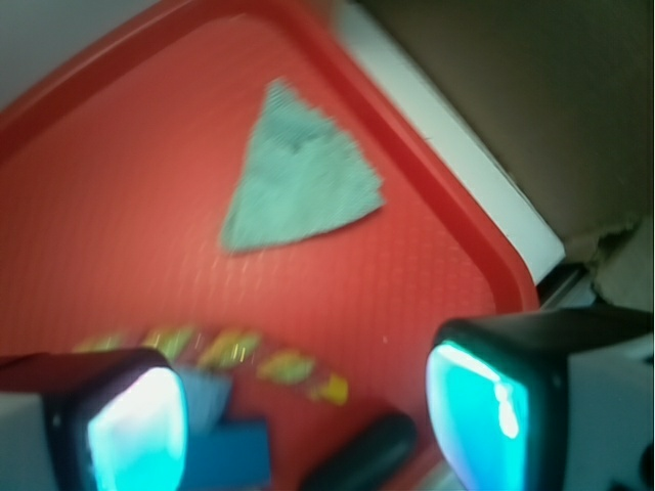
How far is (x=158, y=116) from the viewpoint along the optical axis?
8.49 inches

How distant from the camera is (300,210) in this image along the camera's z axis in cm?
21.2
